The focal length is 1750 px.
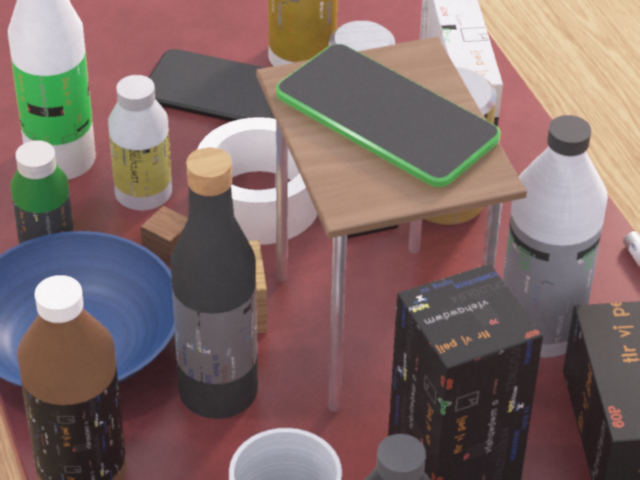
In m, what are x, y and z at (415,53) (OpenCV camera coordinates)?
(0.071, -0.138, 1.296)

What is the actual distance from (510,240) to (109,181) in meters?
0.375

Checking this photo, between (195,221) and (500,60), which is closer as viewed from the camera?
(195,221)

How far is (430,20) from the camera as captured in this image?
5.095 ft

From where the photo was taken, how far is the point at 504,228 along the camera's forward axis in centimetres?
145.9

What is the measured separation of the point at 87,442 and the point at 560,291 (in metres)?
0.368

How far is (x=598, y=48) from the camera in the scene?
8.613 feet

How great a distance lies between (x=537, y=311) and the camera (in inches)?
52.11

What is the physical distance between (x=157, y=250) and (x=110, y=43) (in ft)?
0.952

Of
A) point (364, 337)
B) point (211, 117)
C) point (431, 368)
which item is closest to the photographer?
point (431, 368)

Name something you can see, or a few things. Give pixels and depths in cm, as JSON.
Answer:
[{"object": "phone", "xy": [389, 114], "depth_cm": 123.3}]

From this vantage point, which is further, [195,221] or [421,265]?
[421,265]

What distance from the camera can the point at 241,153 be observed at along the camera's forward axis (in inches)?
58.53

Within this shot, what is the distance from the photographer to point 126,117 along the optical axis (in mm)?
1409

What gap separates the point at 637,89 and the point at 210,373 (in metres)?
1.430

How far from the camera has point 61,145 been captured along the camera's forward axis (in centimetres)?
146.7

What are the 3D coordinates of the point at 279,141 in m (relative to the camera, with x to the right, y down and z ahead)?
(-0.030, -0.073, 1.307)

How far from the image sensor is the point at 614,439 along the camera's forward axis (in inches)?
47.43
